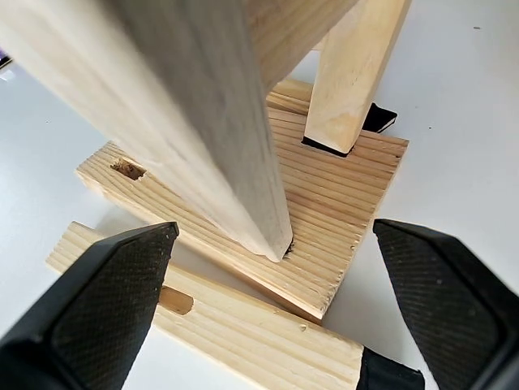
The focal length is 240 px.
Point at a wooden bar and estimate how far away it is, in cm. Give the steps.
Location: (358, 46)
Edges: (320, 54), (380, 78)
Apparent span = √((380 - 320)² + (78 - 54)²) = 65 px
Actual span ≈ 3.5 cm
Distance = focal length × actual span / apparent span = 240 × 3.5 / 65 = 12.9 cm
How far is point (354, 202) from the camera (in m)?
0.146
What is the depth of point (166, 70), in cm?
3.9
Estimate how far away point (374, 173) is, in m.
0.157
